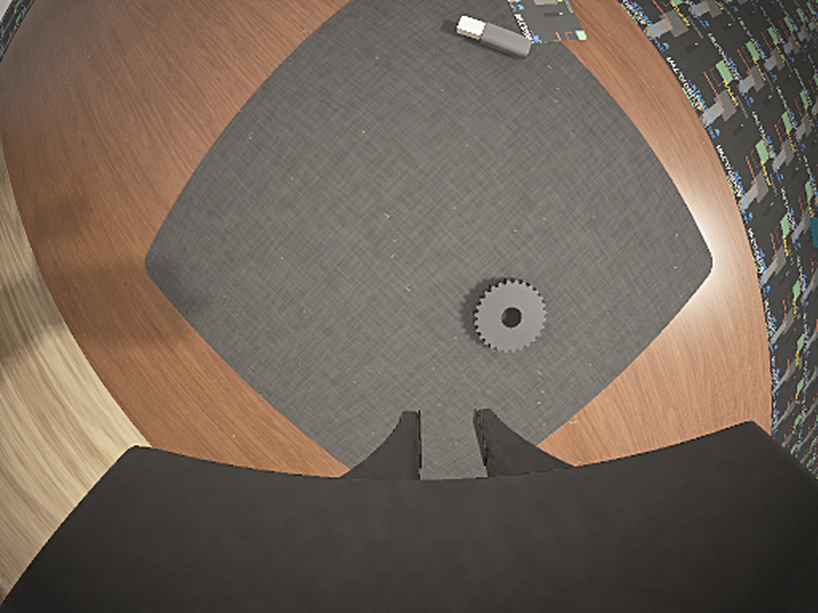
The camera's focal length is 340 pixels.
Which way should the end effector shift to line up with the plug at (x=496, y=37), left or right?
right
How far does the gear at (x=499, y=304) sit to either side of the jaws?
5.0 centimetres right
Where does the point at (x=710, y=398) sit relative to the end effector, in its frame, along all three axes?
31.6 centimetres right; 11.1 centimetres down; 13.4 centimetres forward
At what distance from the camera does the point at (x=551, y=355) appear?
about 24.8 centimetres
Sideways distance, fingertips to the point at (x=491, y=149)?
4.4 centimetres right
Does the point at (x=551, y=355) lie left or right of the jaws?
right
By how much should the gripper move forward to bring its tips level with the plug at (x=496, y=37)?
about 14.1 centimetres
